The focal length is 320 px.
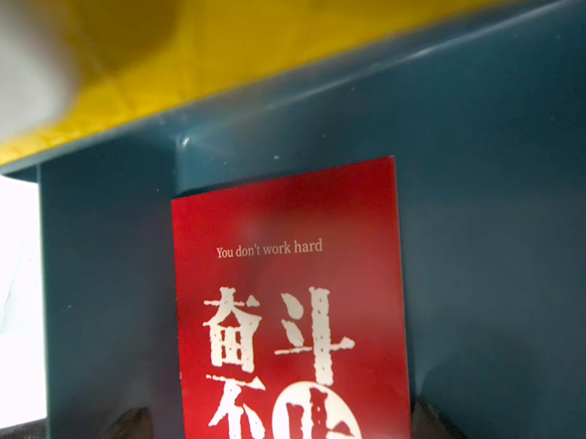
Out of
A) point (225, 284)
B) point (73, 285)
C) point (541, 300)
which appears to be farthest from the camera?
point (225, 284)

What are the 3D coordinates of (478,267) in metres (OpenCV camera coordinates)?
(0.051, 0.013, 0.089)

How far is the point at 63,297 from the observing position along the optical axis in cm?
10.1

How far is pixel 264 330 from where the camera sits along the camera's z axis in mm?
116

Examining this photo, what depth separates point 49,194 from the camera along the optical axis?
3.95 inches

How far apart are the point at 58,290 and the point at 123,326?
2.5 centimetres

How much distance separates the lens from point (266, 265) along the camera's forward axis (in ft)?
0.386

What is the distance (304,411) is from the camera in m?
0.107

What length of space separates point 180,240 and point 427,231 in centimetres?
9.7

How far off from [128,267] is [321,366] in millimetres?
80

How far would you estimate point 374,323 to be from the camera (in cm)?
10.0

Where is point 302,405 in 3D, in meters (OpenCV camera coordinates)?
(0.003, 0.061, 0.108)

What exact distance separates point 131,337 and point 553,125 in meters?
0.146

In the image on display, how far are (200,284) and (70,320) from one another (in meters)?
0.046

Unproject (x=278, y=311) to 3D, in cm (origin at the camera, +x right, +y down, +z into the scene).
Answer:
(-0.6, 3.2, 11.4)

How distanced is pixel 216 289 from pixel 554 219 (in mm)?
109

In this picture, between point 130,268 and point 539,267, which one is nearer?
point 539,267

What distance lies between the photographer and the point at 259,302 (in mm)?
118

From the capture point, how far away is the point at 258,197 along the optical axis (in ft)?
0.399

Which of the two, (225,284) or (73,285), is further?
(225,284)

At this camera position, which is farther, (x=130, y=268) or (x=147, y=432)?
(x=130, y=268)

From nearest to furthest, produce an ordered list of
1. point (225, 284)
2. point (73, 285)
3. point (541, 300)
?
point (541, 300), point (73, 285), point (225, 284)

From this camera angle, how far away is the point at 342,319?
10.4 cm
